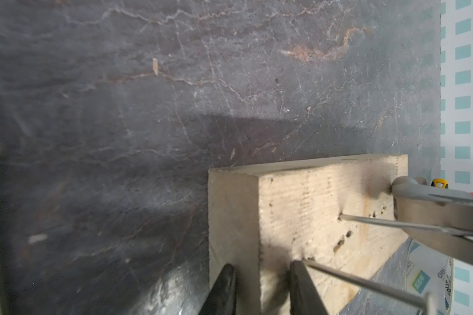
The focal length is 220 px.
1. sideways and vertical correction to aim the gripper at the wooden block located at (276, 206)? I need it in mm.
6 millimeters to the right and 29 millimeters up in the end effector's frame.
2. How far forward is the wooden block, measured from the fingertips along where the gripper points? I need it in mm.
I'd say 8 millimeters.
